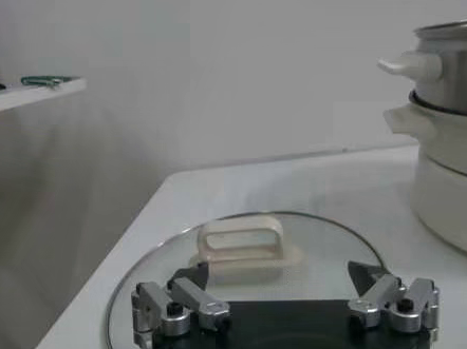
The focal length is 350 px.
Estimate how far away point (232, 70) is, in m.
0.654
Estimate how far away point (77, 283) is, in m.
0.876
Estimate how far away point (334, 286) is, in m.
0.344
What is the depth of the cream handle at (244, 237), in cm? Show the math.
True size ≈ 8.4 cm
Edges: (197, 240), (282, 236)
Size in the image = sqrt((282 - 197)^2 + (240 - 236)^2) = 85 px
Depth = focal length * true size / size in the image = 350 * 8.4 / 85 = 34.6 cm
